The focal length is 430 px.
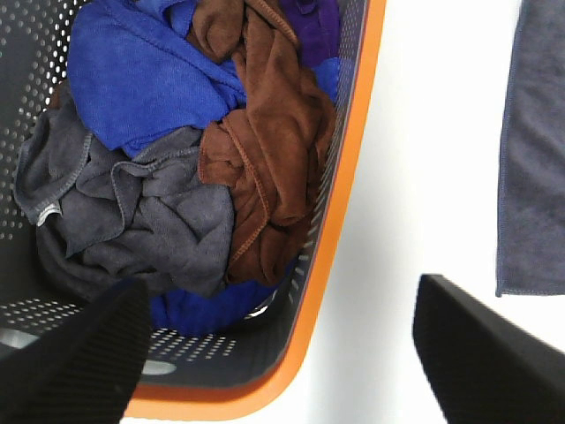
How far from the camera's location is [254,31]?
37.2cm

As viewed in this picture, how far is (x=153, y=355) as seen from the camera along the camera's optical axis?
295 millimetres

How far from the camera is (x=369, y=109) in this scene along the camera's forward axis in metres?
0.437

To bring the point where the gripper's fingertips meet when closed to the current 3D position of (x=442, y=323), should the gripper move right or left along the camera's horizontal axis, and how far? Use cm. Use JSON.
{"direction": "right", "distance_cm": 3.8}

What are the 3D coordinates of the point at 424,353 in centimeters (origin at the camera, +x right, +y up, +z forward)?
(3.8, -4.2, 11.5)

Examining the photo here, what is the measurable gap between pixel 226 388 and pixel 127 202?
0.608ft

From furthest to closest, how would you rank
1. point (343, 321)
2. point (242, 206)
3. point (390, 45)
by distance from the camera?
point (390, 45) → point (343, 321) → point (242, 206)

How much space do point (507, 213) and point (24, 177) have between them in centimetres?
43.4

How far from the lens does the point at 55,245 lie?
0.376m

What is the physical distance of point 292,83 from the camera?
349 mm

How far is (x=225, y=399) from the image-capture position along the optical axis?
0.216 metres

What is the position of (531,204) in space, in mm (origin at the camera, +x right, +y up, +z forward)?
(237, -11, 416)

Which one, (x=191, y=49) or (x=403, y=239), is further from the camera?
(x=403, y=239)

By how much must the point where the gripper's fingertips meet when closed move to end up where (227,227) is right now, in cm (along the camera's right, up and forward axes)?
(-4.2, 0.4, 22.2)

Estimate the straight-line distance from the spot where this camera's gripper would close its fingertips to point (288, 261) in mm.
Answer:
241

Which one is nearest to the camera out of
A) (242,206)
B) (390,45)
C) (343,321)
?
(242,206)

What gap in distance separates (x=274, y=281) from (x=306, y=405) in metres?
0.130

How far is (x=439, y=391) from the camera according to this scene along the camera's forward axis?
4.21 inches

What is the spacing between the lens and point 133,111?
0.367 m

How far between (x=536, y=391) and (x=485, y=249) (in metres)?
0.376

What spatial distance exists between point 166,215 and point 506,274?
31.1cm

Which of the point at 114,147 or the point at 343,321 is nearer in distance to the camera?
the point at 114,147

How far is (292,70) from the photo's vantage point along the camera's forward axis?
353mm

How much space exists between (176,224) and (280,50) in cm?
16.3

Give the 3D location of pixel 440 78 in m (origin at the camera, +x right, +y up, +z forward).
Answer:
(0.160, 0.115, 0.440)

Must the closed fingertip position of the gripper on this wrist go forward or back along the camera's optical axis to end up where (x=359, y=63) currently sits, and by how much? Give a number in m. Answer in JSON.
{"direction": "forward", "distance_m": 0.120}

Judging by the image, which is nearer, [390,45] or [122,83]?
[122,83]
